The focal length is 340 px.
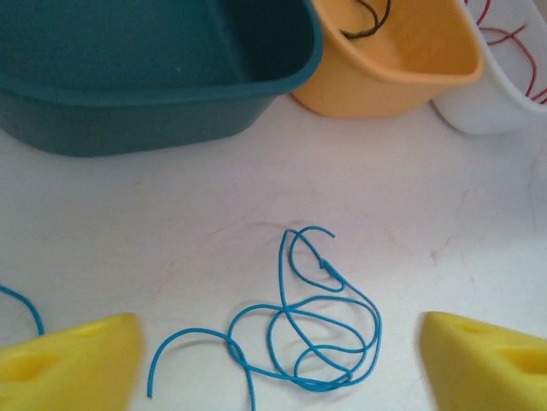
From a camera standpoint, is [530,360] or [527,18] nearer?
[530,360]

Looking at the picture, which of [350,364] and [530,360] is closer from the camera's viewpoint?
[530,360]

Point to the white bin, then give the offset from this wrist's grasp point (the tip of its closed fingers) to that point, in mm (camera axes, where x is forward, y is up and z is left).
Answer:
[487,111], offset (191, 114, -181)

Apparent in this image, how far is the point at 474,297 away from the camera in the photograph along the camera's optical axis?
0.255 m

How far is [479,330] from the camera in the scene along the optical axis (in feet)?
0.254

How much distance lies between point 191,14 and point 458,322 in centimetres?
22.9

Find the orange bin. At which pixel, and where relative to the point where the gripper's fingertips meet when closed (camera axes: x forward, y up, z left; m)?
[385, 86], offset (0.107, 0.106, -0.065)

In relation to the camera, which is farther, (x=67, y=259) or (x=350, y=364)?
(x=350, y=364)

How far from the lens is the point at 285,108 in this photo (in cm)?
23.3

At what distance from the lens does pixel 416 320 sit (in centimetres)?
22.1

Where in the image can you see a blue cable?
[326, 266]

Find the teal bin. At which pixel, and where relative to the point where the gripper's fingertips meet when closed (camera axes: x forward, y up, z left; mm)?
(154, 120), offset (43, 69, 50)

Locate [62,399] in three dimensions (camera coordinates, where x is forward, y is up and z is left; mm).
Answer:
(62, -36, 40)

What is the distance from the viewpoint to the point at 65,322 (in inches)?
5.36

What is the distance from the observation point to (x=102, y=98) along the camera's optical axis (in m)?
0.108

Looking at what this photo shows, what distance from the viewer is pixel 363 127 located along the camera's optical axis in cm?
26.4

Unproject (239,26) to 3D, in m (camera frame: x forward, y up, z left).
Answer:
(0.219, 0.117, 0.022)

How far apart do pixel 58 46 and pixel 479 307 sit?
0.323m

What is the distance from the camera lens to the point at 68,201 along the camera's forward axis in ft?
0.498

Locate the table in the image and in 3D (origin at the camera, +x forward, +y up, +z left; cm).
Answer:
(128,223), at (16.0, -0.9, 7.0)

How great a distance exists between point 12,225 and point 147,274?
0.191 ft

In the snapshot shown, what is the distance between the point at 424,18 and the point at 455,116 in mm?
90
